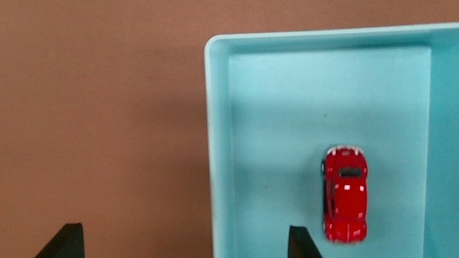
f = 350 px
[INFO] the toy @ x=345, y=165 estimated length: 105 mm
